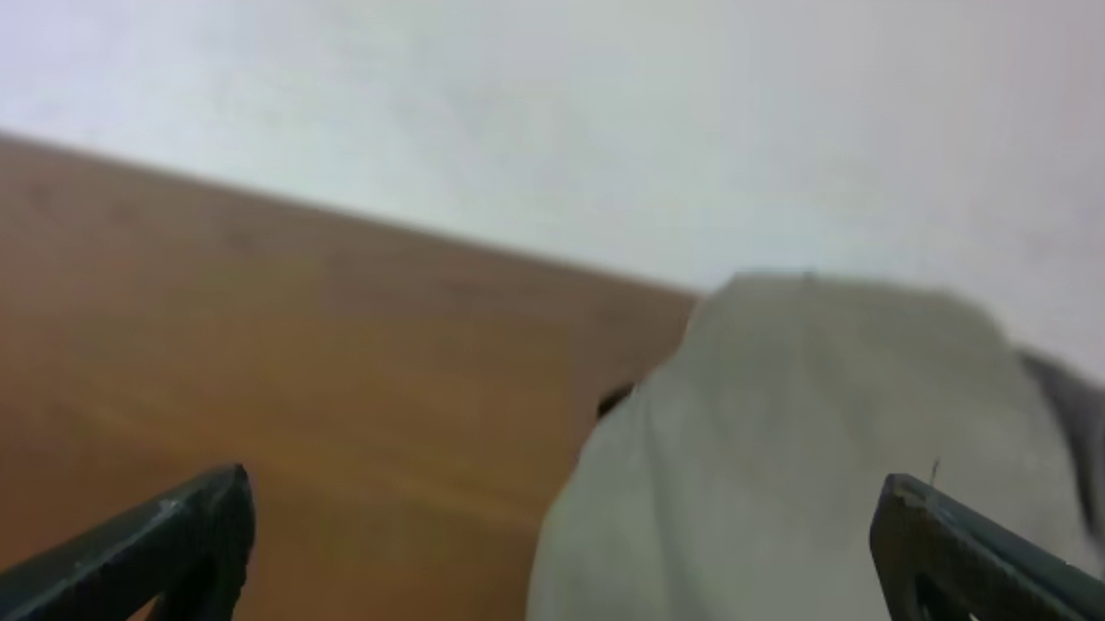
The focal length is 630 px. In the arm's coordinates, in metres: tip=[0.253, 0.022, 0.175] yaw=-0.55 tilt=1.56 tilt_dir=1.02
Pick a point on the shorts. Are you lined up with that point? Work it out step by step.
Shorts: at (801, 468)
Going straight down, the gripper lands: below the picture
Gap right in the picture ≈ 0.151 m
Gap up in the picture ≈ 0.203 m
Picture right, in the arm's axes = (cos(yaw), sin(yaw)) = (cos(-0.55), sin(-0.55)) = (0.853, -0.523)
Picture up, in the arm's axes = (-sin(yaw), cos(yaw)) = (0.523, 0.853)
Move = gap right × picture right + gap up × picture up = 0.151 × (0.853, -0.523) + 0.203 × (0.523, 0.853) = (0.235, 0.094) m
New position = tip + move = (0.253, 0.022) + (0.235, 0.094) = (0.488, 0.116) m
Distance to move = √(0.235² + 0.094²) = 0.253 m
Lined up (within 0.02 m)? 0.253 ≥ 0.02, so no
